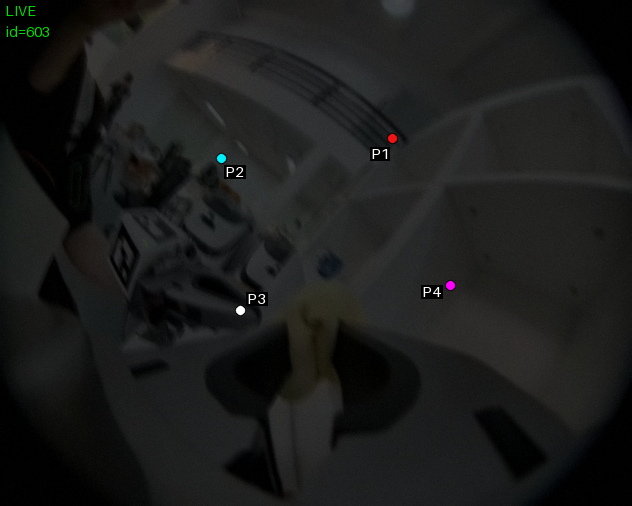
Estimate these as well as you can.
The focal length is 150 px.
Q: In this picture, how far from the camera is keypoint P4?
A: The camera is 0.2 m from keypoint P4.
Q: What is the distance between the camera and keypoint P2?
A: Maybe 4.9 m.
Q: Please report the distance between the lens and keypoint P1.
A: Maybe 2.2 m.
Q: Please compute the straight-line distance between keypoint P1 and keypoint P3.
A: That's roughly 3.3 m.
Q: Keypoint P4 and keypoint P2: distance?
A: ~7.4 m
